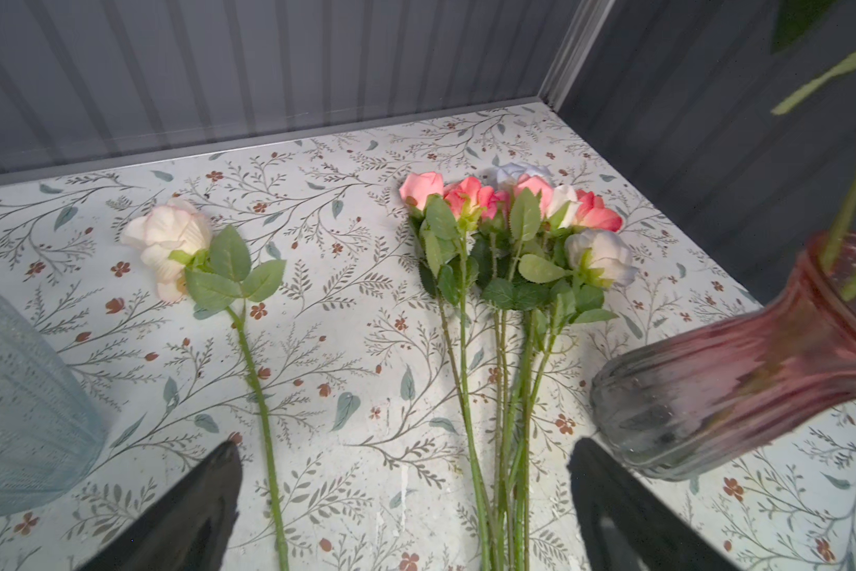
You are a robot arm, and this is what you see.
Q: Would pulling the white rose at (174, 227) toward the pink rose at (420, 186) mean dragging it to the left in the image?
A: no
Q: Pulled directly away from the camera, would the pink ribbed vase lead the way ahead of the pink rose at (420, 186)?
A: no
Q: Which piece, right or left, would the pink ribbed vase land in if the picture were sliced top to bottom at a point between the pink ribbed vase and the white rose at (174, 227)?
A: right
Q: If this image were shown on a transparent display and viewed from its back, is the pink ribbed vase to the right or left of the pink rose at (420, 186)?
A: left
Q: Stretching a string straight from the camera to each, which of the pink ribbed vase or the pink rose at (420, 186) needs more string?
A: the pink rose
